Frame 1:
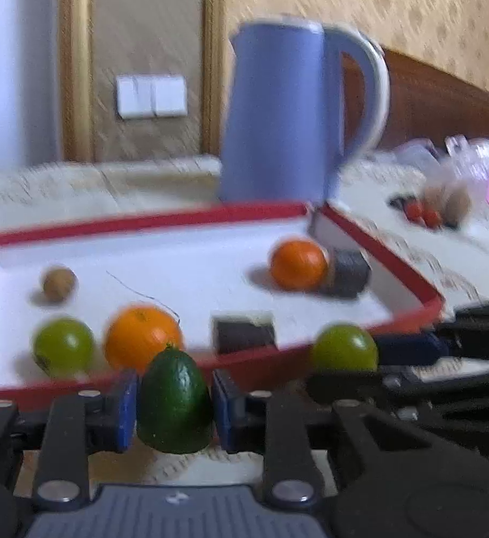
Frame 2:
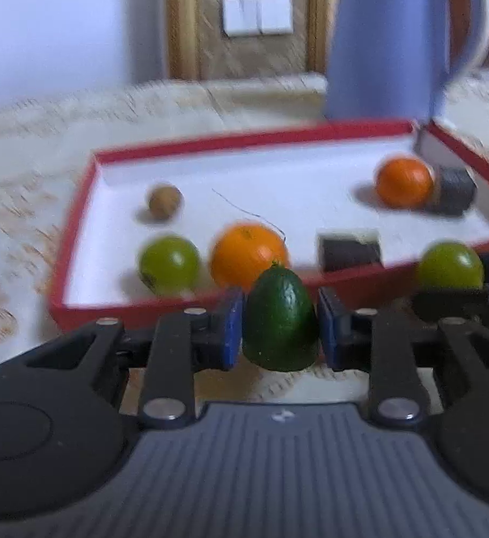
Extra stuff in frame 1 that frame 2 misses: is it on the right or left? Right.
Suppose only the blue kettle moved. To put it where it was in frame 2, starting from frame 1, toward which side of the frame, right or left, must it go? Right.
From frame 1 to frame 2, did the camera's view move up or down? Down.
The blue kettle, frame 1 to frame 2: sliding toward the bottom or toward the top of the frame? Toward the top.
